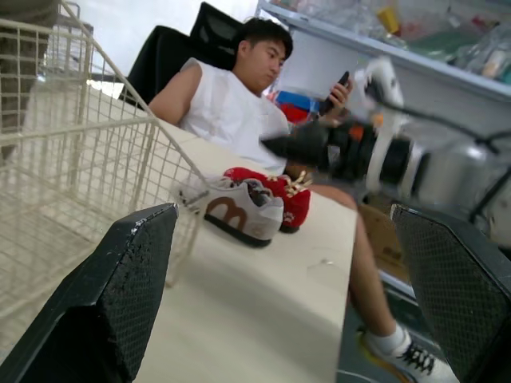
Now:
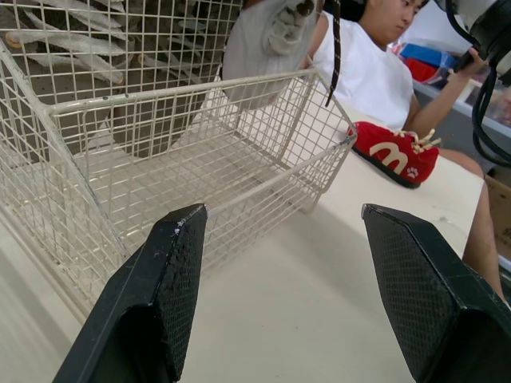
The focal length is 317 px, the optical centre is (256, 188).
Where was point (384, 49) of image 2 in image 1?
[259, 95]
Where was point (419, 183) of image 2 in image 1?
[297, 227]
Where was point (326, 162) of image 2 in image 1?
[181, 223]
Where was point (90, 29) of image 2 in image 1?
out of view
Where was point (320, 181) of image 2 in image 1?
[182, 244]
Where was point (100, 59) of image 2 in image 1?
out of view
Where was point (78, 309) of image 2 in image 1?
out of view
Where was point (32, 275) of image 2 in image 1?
out of view
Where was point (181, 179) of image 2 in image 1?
out of view
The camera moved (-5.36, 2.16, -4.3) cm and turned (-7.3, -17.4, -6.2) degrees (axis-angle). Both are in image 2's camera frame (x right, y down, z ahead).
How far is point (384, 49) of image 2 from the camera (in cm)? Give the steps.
Match in image 1: (259, 95)
Lens distortion: small
With the camera's turn undone = (259, 95) rotated by (7.3, 17.4, 6.2) degrees = (375, 49)
Parallax in x = 375 - 384 = -9 px, too small to triangulate
Estimated depth: about 104.8 cm
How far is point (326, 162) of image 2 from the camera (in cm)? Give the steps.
Match in image 1: (181, 223)
Lens distortion: small
With the camera's turn undone = (181, 223) rotated by (7.3, 17.4, 6.2) degrees = (278, 179)
Parallax in x = 278 - 326 = -48 px
Pixels from centre = 278 - 256 = 22 px
Depth = (focal length * move right - pixels from centre * move ahead) / parallax = (317 * (-5.36) - 22 * (-4.3)) / (-48) = (-1699.12 - (-94.6)) / (-48) = -1604.52 / (-48) = 33.4 cm
